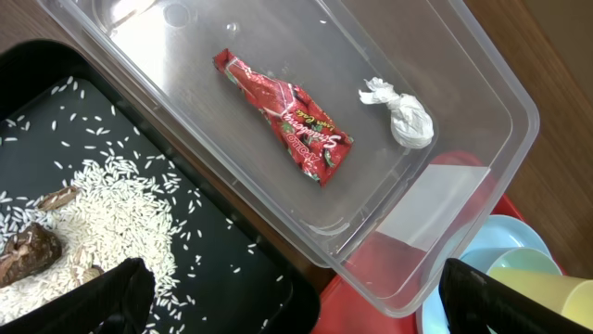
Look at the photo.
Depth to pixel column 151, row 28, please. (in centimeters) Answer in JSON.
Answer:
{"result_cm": 23.9}
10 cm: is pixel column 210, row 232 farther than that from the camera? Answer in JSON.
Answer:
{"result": true}
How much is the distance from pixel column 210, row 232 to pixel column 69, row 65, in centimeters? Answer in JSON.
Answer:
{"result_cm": 15.9}
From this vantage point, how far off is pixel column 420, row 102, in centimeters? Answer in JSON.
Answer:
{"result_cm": 30.0}
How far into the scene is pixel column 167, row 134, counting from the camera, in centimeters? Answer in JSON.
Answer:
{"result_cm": 23.8}
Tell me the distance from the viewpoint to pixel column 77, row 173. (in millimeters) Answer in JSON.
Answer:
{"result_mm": 218}
